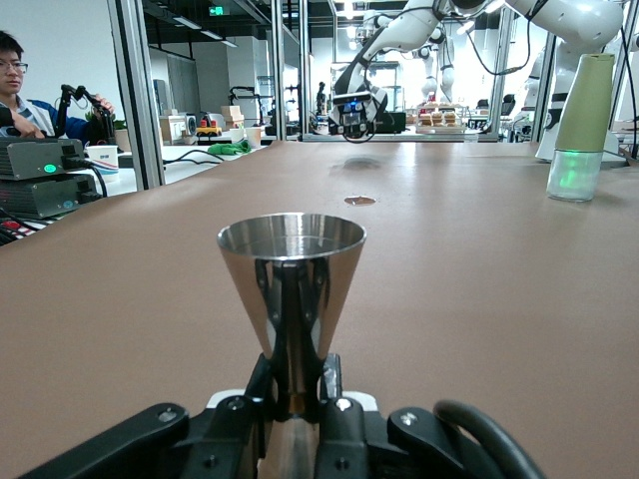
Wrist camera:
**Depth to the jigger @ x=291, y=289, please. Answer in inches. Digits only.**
4.2

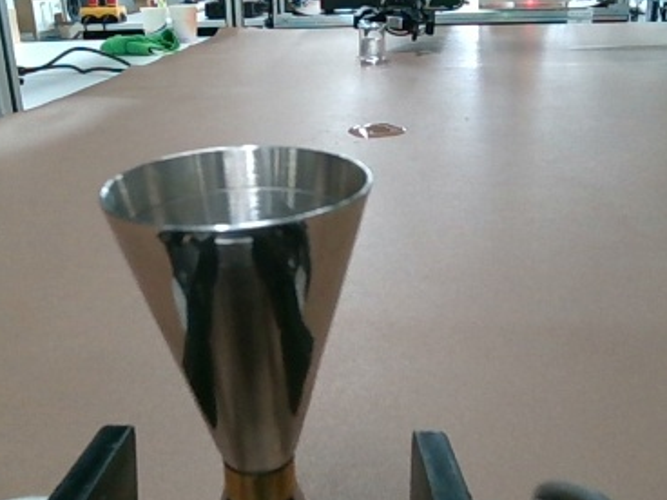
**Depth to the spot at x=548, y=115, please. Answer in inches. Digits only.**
29.1

